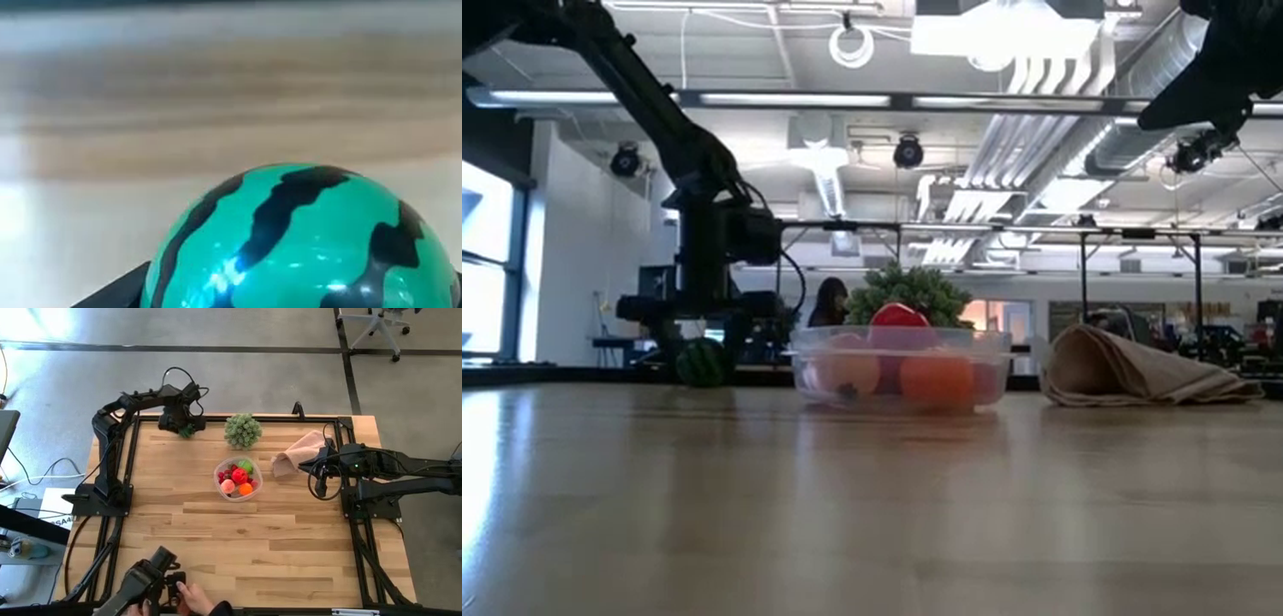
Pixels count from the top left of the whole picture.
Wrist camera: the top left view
How much space is there between your fingertips and the small striped watermelon located at 304,304? (in meters) Number only.
=> 0.047
